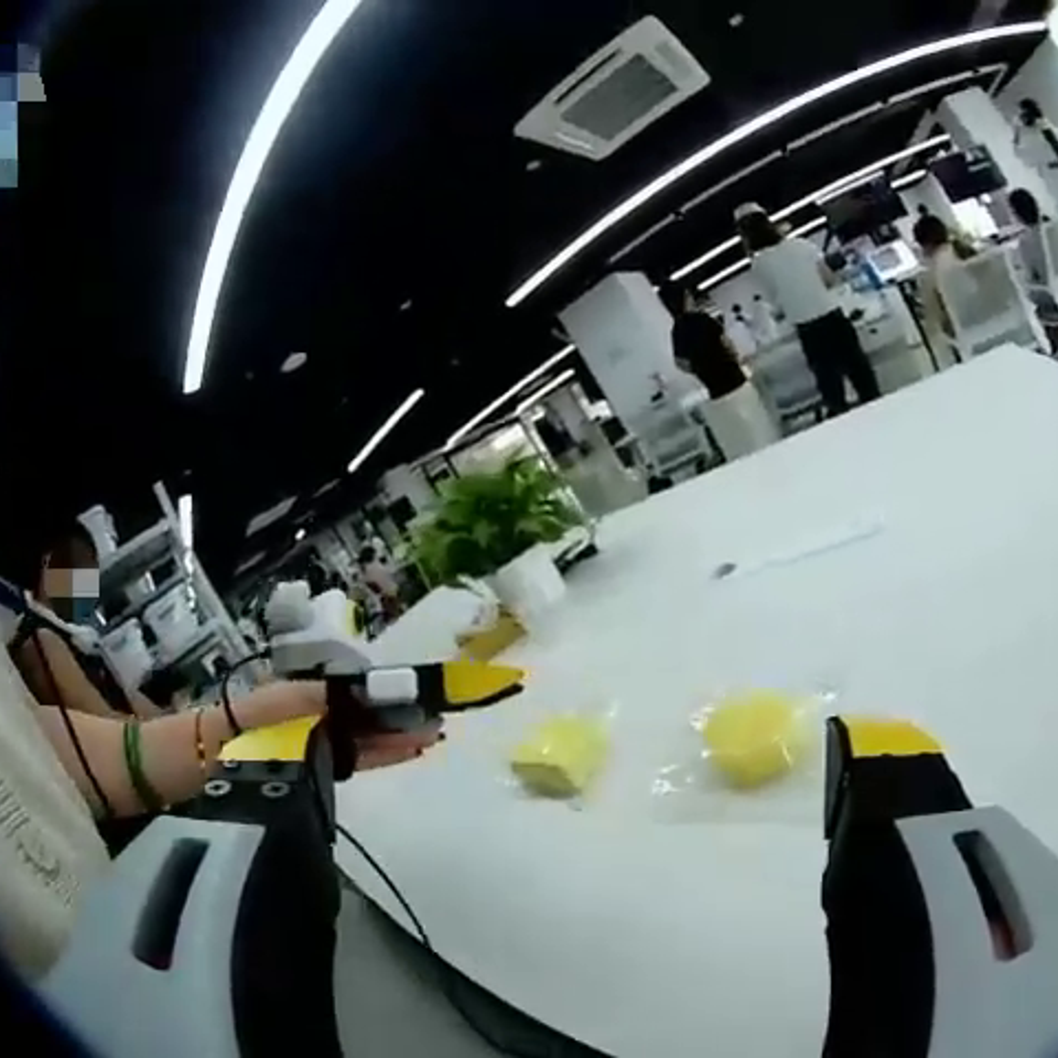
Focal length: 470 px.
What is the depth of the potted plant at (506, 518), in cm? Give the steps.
Physical size ≈ 26.4 cm
Endpoints: (483, 578), (529, 459)
Apparent size = √((529 - 483)² + (578 - 459)²) = 128 px
Distance = focal length × physical size / apparent size = 470 × 26.4 / 128 = 96.9 cm
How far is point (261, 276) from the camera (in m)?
2.056
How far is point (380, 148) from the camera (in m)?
1.680
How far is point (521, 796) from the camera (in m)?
0.430
